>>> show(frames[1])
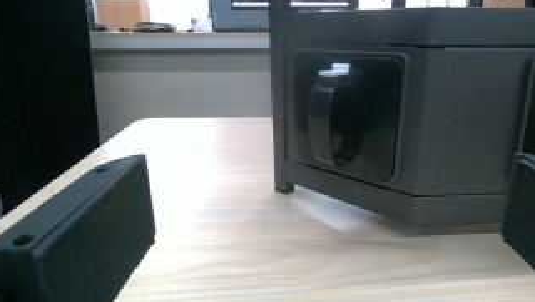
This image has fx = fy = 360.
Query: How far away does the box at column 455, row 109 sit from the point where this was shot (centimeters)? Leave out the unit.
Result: 18.4
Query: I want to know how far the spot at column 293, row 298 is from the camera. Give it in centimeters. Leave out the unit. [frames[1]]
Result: 16.5
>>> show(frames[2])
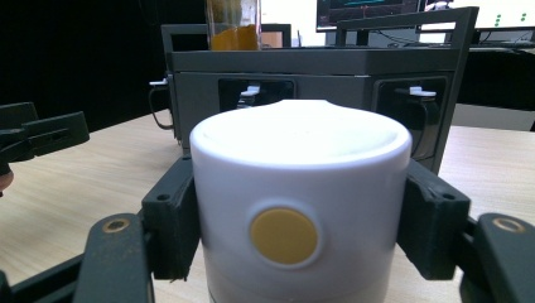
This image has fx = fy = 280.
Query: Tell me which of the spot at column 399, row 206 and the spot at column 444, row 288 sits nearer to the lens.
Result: spot at column 399, row 206
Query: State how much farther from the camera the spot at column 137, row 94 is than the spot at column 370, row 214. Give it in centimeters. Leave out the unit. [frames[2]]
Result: 152.2
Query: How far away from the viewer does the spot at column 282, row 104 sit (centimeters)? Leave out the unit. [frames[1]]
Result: 24.8
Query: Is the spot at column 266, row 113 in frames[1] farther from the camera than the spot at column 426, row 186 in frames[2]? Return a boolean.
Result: true
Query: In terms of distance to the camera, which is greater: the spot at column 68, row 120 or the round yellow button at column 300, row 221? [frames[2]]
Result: spot at column 68, row 120
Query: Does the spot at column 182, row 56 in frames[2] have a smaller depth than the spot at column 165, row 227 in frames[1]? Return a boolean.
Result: false
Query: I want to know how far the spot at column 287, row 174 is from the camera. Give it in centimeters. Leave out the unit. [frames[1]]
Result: 26.3
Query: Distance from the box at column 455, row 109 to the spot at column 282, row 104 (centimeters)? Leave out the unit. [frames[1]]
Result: 11.0
